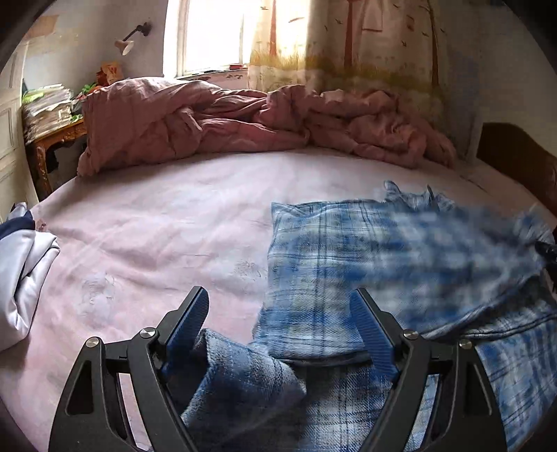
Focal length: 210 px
the surface at (416,178) behind the surface at (112,273) (depth)	32.5 cm
proximity winner the surface at (255,387) vs the surface at (339,56)	The surface at (255,387)
closest between the surface at (245,66) and the surface at (112,151)	The surface at (112,151)
measured depth of the surface at (136,321)	15.0 cm
